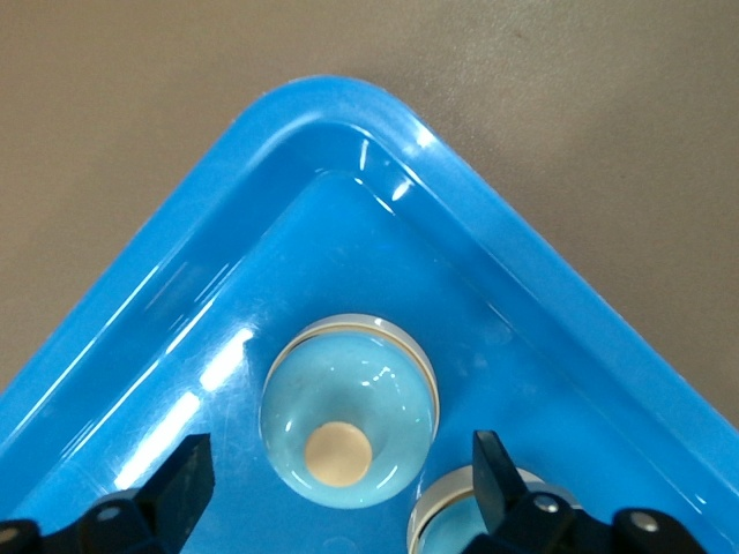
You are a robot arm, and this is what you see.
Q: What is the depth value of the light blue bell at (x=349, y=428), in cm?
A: 13.4 centimeters
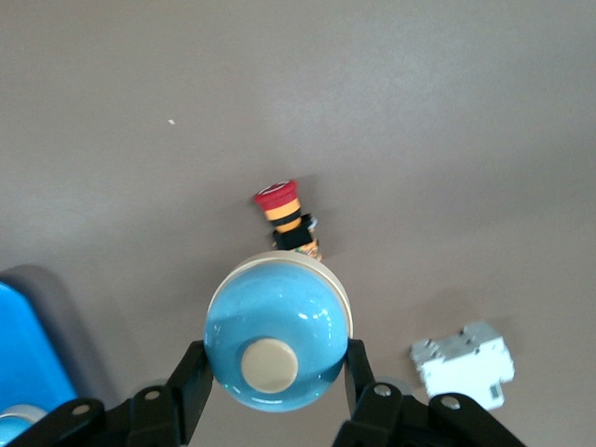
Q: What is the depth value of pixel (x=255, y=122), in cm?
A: 31.2 centimeters
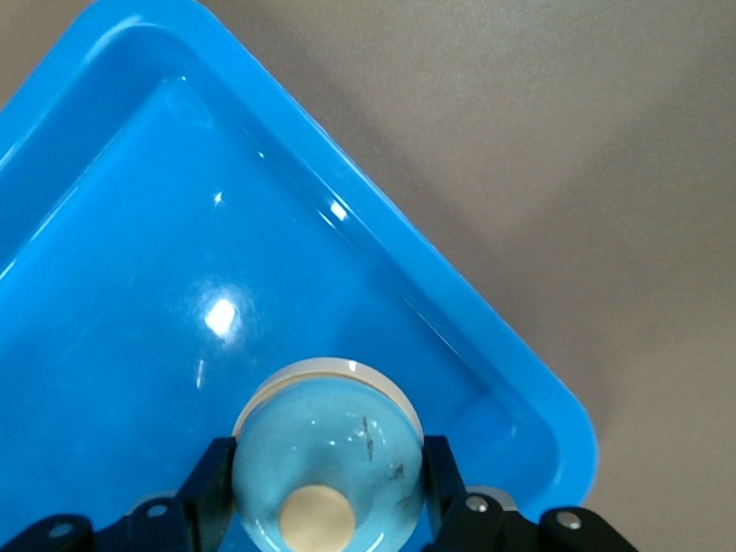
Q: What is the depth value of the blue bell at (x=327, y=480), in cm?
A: 12.2 centimeters
